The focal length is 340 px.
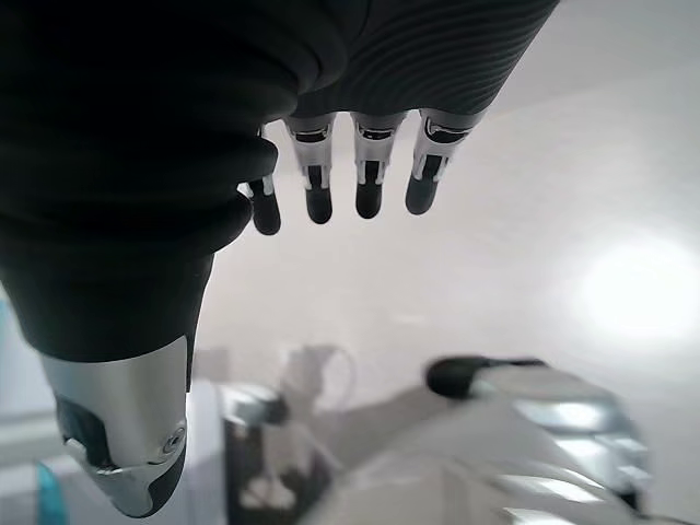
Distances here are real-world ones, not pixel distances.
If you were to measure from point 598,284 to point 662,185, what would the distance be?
0.165 metres

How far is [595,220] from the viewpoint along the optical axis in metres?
0.512

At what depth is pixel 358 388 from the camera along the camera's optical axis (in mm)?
641

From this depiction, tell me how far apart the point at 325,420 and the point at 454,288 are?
1.167ft

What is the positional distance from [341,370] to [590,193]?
1.691 ft

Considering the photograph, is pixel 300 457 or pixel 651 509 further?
pixel 300 457

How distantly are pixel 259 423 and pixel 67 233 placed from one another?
0.654 metres

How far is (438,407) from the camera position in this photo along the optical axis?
579 mm

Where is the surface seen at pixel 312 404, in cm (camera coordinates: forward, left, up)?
(67.2, 6.7, -27.6)

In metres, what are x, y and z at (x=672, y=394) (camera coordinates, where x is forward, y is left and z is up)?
(0.456, -0.443, -0.175)

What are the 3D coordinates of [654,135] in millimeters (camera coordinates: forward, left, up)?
(491, -452, 191)

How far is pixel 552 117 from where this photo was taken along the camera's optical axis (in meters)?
0.551

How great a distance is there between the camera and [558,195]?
0.536 metres

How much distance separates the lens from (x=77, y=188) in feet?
0.136

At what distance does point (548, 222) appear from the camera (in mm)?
537

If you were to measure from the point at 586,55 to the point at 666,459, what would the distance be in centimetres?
60.8

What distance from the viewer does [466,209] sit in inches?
23.35

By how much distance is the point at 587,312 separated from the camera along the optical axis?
50.5cm

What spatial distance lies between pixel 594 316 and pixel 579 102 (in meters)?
0.338
